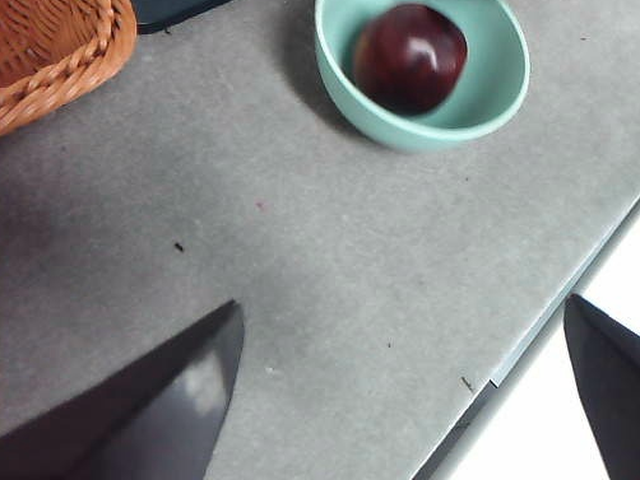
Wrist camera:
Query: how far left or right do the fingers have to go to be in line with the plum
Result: Right: 0.2 centimetres.
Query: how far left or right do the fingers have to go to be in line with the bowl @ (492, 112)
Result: Right: 4.7 centimetres.
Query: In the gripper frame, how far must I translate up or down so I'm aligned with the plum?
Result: Up: 2.1 centimetres.
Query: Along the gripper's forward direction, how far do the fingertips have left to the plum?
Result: Roughly 20.8 centimetres.
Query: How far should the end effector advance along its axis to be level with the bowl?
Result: Roughly 20.9 centimetres.
